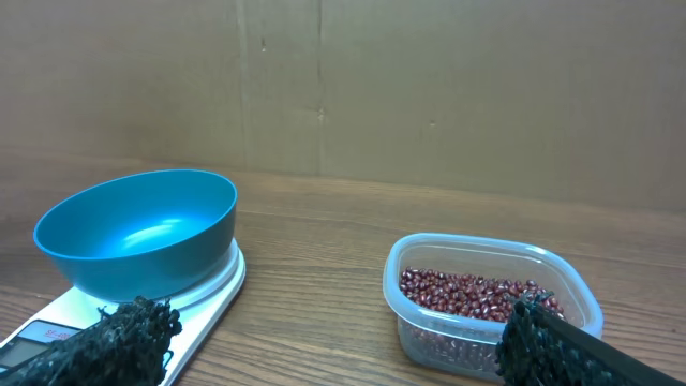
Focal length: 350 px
Is it true that advancing the gripper 9 inches would make its fingertips undershoot the white scale at column 70, row 314?
(a) Yes
(b) No
(b)
Would the blue bowl at column 134, row 237 need to move right or left in this photo to end up aligned with the gripper?
(a) right
(b) left
(a)
Should the white scale at column 70, row 314 go left or right if it is to be horizontally centred in this photo?
(a) right
(b) left
(a)
For moving the white scale at column 70, row 314 to the blue bowl at column 134, row 237, state the direction in the image: up or down.
(a) up
(b) down
(a)
After the gripper moves 16 inches in its pointing direction, are the fingertips short of the point level with the blue bowl at column 134, row 237?
(a) No
(b) Yes
(a)
